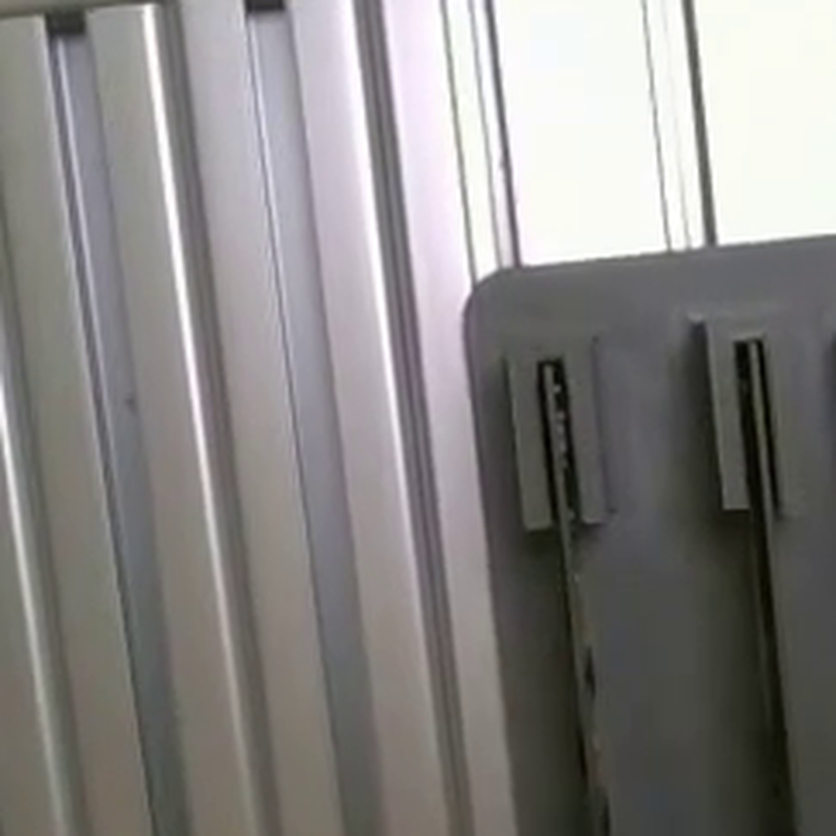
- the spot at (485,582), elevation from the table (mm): 0
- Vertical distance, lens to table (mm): 279
